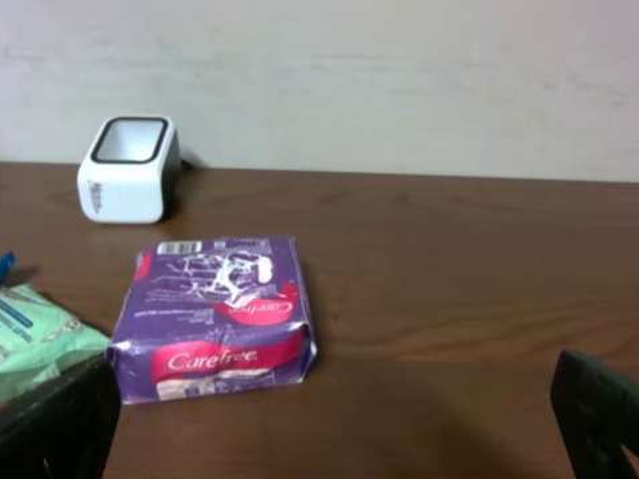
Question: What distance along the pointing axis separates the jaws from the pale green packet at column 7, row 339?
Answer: 16 centimetres

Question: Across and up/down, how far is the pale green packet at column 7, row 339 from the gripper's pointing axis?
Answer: Left: 21 centimetres, then down: 11 centimetres

